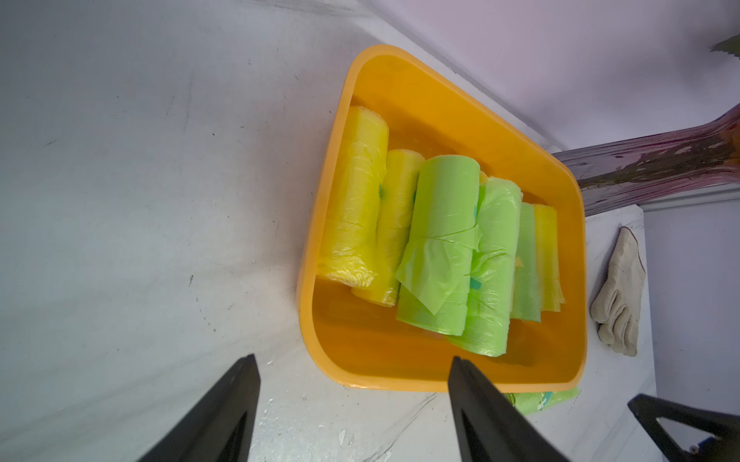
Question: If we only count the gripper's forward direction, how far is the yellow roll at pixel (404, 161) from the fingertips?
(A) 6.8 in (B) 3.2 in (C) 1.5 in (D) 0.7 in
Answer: A

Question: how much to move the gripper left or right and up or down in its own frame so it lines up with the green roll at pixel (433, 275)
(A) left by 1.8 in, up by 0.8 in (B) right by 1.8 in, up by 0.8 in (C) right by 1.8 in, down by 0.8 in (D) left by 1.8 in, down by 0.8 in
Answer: C

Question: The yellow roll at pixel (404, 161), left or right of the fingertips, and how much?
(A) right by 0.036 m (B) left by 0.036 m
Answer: A

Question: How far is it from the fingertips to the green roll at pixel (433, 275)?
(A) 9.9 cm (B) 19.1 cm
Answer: A

